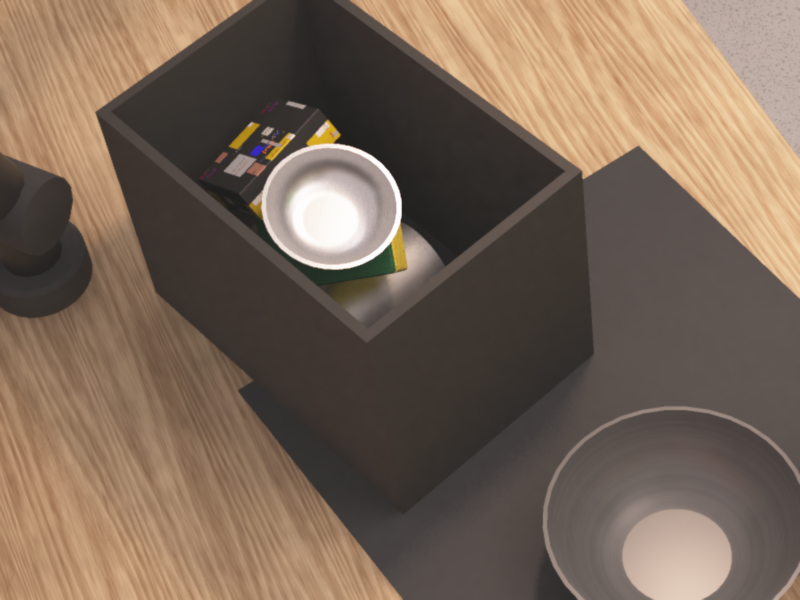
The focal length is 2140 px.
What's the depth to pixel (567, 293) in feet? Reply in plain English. 5.1 feet.
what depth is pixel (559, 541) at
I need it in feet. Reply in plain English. That's 4.9 feet.
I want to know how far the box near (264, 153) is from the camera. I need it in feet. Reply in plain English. It's roughly 5.2 feet from the lens.
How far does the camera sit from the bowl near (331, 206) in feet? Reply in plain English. Close to 5.1 feet.
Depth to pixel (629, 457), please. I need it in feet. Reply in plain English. 5.1 feet from the camera.
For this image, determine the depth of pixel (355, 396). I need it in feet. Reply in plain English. The depth is 4.9 feet.
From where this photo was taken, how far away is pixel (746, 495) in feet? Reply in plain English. 5.0 feet from the camera.
